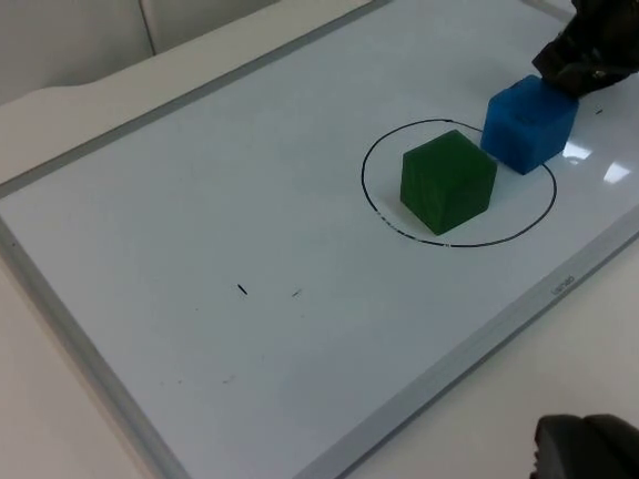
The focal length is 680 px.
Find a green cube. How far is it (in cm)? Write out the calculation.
Pixel: (448, 174)
Edge pixels: (404, 203), (490, 158)
Span in the image = √((490 - 404)² + (203 - 158)²) = 97 px
Physical span ≈ 7.3 cm
Distance from the camera = focal length × physical span / span in the image = 680 × 7.3 / 97 = 51.2 cm
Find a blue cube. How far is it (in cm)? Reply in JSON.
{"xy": [529, 115], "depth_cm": 53.1}
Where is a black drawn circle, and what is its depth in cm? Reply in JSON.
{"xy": [416, 238], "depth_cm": 52.4}
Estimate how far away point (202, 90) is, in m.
0.673
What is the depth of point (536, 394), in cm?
43.4
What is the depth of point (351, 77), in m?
0.672
